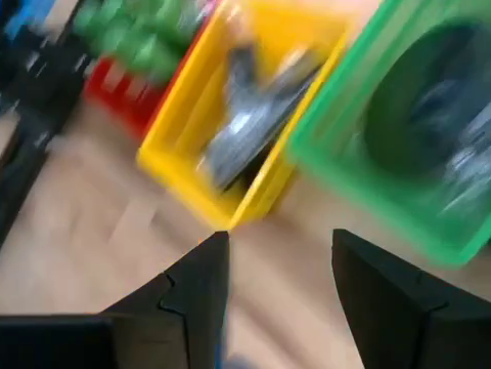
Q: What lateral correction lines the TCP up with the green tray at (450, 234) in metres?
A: right by 0.085
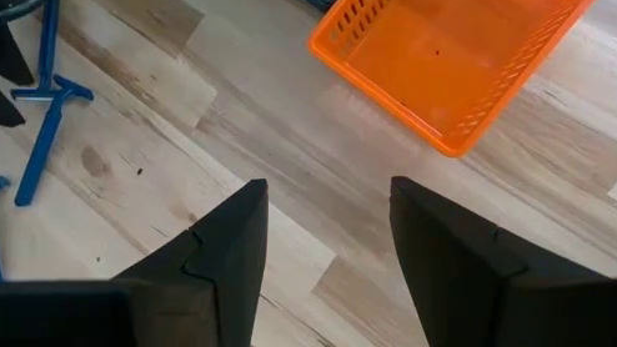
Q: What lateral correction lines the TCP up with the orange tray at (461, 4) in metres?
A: right by 0.104
